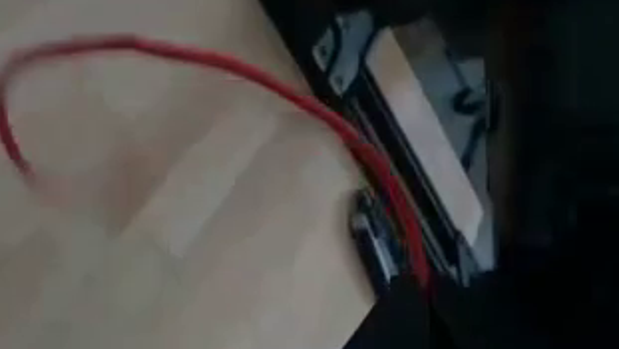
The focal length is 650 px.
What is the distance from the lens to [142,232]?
427mm

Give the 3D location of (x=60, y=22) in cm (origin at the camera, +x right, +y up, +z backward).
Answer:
(-15.1, 9.2, -41.0)

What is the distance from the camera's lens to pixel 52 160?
388 mm

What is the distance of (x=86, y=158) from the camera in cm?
40.6

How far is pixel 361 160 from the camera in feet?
2.117

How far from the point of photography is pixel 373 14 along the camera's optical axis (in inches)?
20.80

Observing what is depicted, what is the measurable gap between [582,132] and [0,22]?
37.6 centimetres

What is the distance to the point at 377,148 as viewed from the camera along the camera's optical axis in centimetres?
64.1

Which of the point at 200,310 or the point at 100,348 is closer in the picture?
the point at 100,348

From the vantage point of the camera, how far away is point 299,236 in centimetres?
55.1

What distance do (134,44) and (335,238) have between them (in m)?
0.245

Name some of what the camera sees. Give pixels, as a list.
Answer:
- cord (247,72)

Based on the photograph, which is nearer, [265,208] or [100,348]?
[100,348]

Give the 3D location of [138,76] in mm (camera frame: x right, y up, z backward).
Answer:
(-114, 65, -448)

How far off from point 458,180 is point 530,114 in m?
0.731

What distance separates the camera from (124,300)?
16.00 inches

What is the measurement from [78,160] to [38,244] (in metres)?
0.057

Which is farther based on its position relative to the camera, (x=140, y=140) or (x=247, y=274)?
(x=247, y=274)
